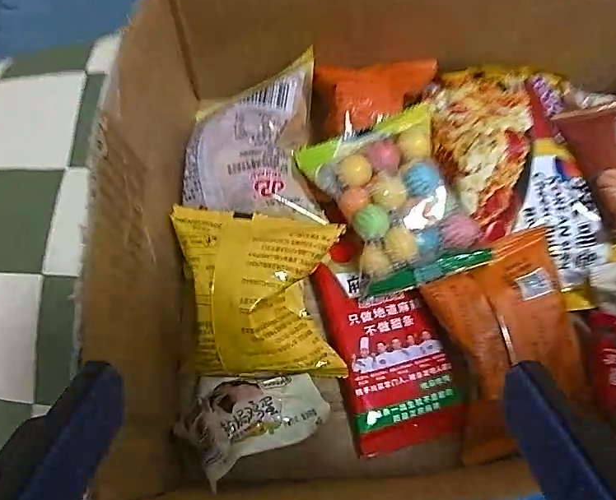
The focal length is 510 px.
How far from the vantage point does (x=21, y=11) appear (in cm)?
79.0

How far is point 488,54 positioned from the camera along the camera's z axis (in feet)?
0.943

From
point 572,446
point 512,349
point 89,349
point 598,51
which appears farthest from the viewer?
point 598,51

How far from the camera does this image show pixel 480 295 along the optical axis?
9.29 inches

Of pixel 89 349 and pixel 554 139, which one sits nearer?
pixel 89 349

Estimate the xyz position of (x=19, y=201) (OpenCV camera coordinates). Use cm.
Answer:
(-17.7, -2.7, 27.5)

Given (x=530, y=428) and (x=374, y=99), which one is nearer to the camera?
(x=530, y=428)

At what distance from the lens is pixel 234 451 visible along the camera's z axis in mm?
211

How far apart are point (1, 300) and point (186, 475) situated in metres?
0.144

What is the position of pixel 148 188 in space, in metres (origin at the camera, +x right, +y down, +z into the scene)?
(-0.075, -0.028, 0.229)

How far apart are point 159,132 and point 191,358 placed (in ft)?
0.378

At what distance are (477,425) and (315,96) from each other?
20.0 cm

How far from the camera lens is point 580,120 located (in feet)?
0.866

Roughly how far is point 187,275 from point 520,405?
19.3 cm

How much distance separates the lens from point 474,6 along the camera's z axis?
9.99 inches

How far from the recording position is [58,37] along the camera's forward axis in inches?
30.53

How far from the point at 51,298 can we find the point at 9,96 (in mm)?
157

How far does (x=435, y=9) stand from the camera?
25.6 centimetres

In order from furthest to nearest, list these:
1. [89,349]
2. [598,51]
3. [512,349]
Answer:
[598,51] > [512,349] > [89,349]

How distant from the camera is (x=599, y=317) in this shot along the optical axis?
0.777ft

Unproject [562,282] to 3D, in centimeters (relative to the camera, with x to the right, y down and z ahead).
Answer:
(13.8, 1.9, 25.2)

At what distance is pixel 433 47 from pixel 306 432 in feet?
0.743

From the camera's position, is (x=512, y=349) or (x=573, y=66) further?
(x=573, y=66)
